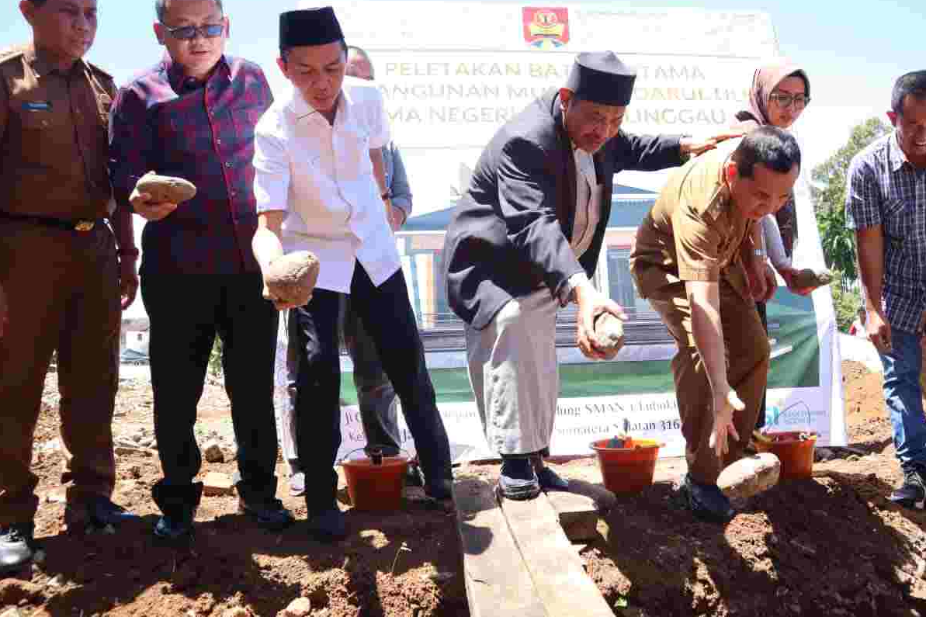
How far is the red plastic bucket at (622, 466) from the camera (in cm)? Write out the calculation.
Edge pixels: (592, 447), (659, 447)
Actual size ≈ 27.2 cm
Apparent size = 659 - 592 = 67 px
Focal length ≈ 950 px
Depth = focal length × actual size / apparent size = 950 × 27.2 / 67 = 385.7 cm
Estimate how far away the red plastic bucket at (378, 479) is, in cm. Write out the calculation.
Edge pixels: (341, 465), (408, 465)
Actual size ≈ 25.2 cm
Apparent size = 408 - 341 = 67 px
Depth = focal length × actual size / apparent size = 950 × 25.2 / 67 = 357.3 cm
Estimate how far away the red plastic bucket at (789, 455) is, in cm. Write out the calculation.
Edge pixels: (755, 442), (816, 442)
Actual size ≈ 25.7 cm
Apparent size = 816 - 755 = 61 px
Depth = focal length × actual size / apparent size = 950 × 25.7 / 61 = 400.2 cm
